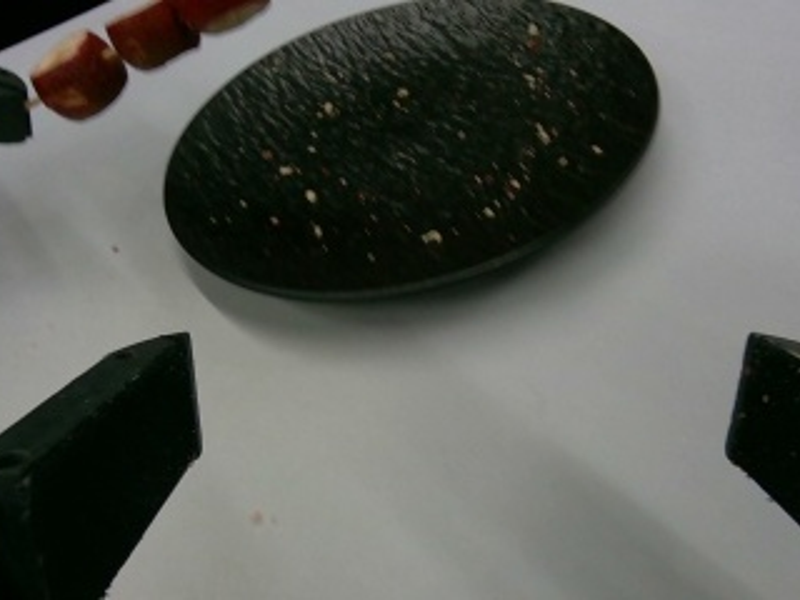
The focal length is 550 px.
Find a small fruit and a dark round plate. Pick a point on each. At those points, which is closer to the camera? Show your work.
Small fruit: pixel (78, 76), depth ≈ 18.5 cm
Dark round plate: pixel (421, 141), depth ≈ 23.9 cm
Compare the depths: 18.5 < 23.9
Closer to the camera: small fruit
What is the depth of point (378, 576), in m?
0.140
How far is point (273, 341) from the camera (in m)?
0.198
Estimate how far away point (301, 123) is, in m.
0.266
